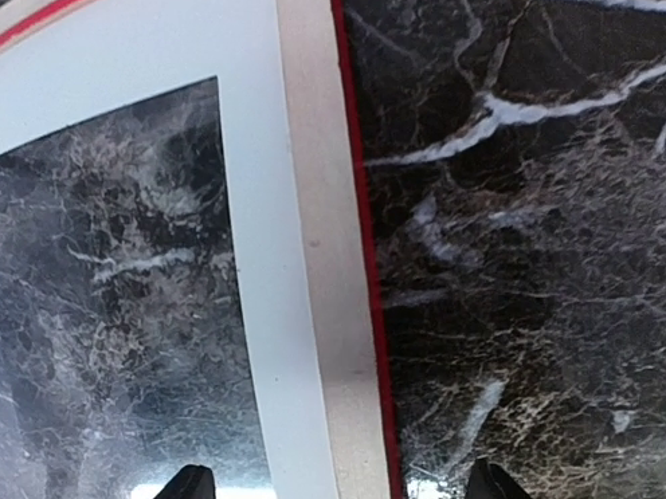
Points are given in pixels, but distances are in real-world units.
The Euclidean distance from the spot at pixel (470, 14) to the spot at pixel (137, 193) measures 12.7 cm.
Along the camera's viewing axis, the spot at pixel (508, 366) is 12.7 cm out.
The distance from the camera to the spot at pixel (62, 109) comes out to 16.2 cm.
The spot at pixel (470, 14) has a depth from the camera of 12.6 cm.
